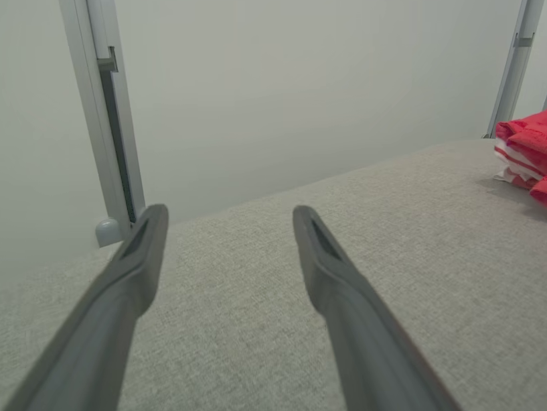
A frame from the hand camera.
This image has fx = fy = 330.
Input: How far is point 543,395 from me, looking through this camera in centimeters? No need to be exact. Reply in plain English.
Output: From the lens, point 543,395 is about 15 cm away.
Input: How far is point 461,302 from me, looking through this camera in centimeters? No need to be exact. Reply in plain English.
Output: From the lens, point 461,302 is about 20 cm away.
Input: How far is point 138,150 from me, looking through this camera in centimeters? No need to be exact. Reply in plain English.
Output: From the lens, point 138,150 is about 51 cm away.
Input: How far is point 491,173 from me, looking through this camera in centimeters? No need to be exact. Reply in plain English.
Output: From the lens, point 491,173 is about 36 cm away.
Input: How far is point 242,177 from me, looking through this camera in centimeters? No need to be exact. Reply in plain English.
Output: From the lens, point 242,177 is about 65 cm away.
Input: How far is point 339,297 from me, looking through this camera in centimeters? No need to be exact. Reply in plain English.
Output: From the lens, point 339,297 is about 8 cm away.
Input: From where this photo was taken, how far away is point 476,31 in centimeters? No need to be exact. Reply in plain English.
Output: The camera is separated from point 476,31 by 84 cm.
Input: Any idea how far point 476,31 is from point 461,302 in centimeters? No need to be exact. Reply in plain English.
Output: The distance separating point 476,31 and point 461,302 is roughly 91 cm.
